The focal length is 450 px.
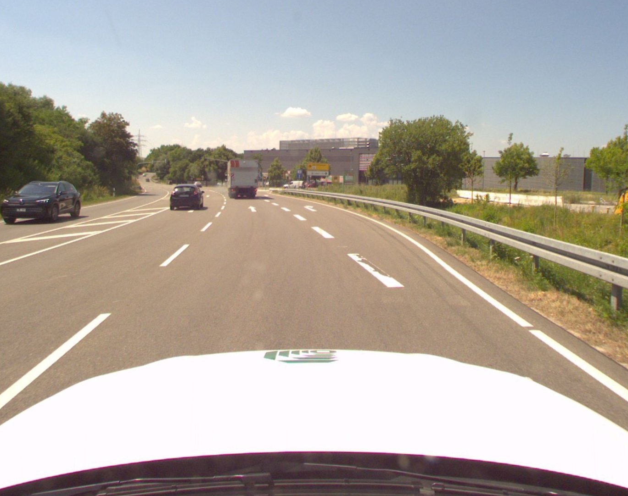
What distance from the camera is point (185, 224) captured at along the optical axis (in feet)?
55.0

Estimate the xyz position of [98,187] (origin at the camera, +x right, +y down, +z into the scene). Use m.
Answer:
(-24.25, -6.66, 48.51)

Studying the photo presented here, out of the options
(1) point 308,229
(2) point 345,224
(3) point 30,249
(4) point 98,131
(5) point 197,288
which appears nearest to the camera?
(5) point 197,288

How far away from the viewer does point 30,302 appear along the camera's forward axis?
19.0 ft

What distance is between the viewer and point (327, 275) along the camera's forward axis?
758cm

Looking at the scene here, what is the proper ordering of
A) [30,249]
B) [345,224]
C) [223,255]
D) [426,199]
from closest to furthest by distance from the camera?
[223,255] < [30,249] < [345,224] < [426,199]

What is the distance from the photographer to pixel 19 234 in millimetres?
13391

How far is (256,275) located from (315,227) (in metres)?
8.00

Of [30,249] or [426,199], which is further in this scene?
[426,199]

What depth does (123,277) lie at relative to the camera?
7.23 m

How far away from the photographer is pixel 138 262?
28.1ft

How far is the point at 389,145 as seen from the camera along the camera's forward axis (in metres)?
35.6

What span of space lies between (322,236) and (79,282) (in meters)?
7.26

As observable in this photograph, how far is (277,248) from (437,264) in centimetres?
384

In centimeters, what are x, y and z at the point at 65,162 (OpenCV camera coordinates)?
(-2251, -760, 3852)

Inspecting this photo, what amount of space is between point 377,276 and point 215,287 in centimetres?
259

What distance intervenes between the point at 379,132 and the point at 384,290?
103 ft

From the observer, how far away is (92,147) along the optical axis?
4856 centimetres

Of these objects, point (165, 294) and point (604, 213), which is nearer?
point (165, 294)

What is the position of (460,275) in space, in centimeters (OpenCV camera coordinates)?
(241, 41, 765)

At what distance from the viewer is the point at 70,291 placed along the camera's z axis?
20.6 feet

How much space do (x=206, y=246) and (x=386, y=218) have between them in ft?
32.8

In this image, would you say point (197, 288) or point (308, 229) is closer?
point (197, 288)
